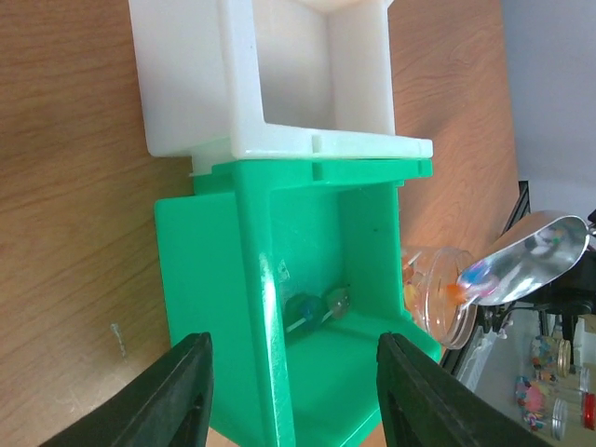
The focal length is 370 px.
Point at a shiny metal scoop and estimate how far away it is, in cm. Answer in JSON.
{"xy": [545, 244], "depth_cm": 29.7}
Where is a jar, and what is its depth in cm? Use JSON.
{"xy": [429, 269], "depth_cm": 28.6}
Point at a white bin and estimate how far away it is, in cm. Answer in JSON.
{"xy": [245, 78], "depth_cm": 10.7}
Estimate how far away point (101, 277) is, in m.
0.152
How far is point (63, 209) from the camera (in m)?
0.142
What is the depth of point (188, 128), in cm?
14.1
